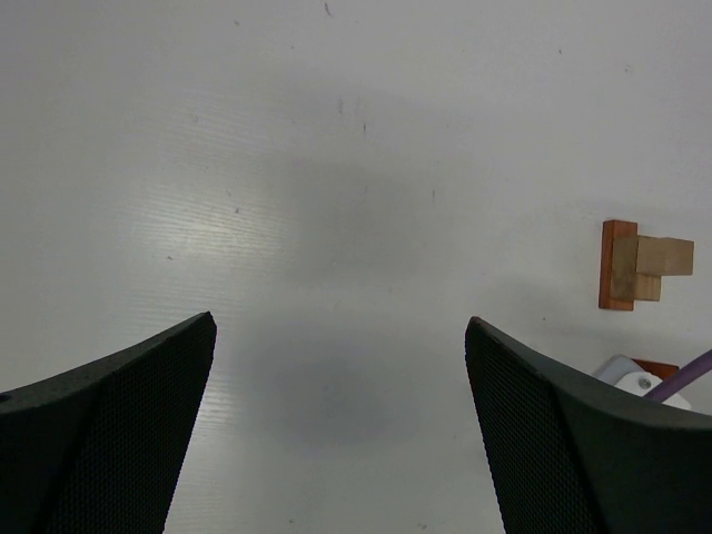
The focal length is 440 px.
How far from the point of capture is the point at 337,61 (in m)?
0.382

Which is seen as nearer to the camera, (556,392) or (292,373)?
(556,392)

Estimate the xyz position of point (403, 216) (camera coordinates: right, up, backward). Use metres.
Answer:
(0.044, 0.048, -0.392)

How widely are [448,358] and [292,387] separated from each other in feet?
0.473

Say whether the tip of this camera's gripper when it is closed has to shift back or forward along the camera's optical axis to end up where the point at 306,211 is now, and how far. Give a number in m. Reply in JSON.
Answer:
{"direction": "forward", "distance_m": 0.223}

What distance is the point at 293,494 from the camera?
365mm

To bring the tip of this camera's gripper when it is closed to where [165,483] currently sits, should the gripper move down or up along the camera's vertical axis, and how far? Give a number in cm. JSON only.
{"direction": "down", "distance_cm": 3.8}

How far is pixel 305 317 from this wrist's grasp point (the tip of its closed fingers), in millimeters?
225

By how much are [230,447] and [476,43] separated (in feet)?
1.400

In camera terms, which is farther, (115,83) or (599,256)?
(599,256)

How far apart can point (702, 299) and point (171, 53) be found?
0.580 metres

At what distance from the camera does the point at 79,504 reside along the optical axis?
0.079 meters

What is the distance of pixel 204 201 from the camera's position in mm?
354

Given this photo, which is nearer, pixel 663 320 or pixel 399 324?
pixel 399 324

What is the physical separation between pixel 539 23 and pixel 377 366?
37.2cm

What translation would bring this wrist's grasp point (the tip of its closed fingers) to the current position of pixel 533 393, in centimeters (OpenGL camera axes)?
(4.3, -0.8, 5.9)

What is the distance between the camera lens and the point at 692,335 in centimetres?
46.5

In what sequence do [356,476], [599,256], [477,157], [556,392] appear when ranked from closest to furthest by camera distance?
[556,392] → [356,476] → [477,157] → [599,256]

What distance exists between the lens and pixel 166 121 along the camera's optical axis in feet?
1.145

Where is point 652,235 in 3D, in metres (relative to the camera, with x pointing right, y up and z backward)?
(0.315, 0.037, -0.456)

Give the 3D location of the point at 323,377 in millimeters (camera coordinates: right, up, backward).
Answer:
(-27, -92, -373)

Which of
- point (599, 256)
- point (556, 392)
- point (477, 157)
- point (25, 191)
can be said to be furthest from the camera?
point (599, 256)

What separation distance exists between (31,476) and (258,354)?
29.8 centimetres

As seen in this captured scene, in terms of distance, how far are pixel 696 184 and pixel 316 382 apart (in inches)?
18.12

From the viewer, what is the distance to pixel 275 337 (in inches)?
14.34

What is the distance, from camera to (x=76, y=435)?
0.252ft

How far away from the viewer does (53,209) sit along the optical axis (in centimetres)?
32.9
